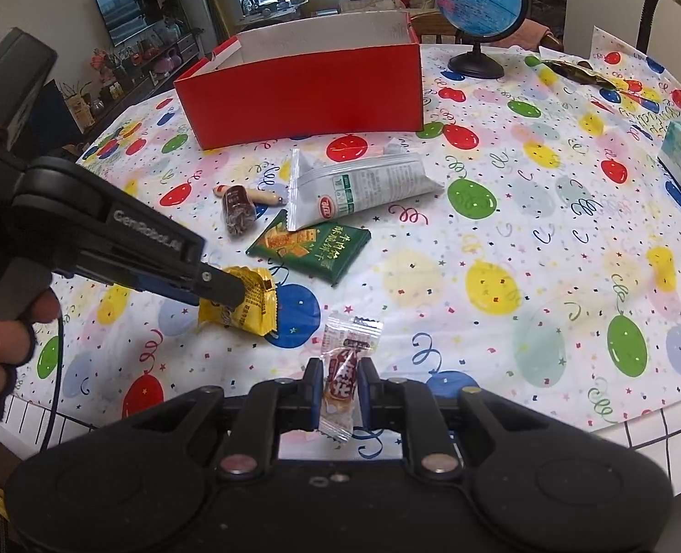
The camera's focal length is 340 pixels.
**In this picture, how far from the camera is the spot at (595, 375) (centimeters)? Format: JSON**
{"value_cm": 16.6}

**Given the spot at (561, 244) and the spot at (363, 134), return the one farther from the camera. Format: JSON**
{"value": "spot at (363, 134)"}

**Less than 50 centimeters from the camera: is that where the spot at (394, 114) is? Format: JSON**
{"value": true}

**Can you tell how far the spot at (429, 155) is from the camera (centimeters)? Format: JSON**
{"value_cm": 31.3}

**depth from camera for the spot at (453, 16)
Measure in centimeters. Format: JSON**
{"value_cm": 37.4}

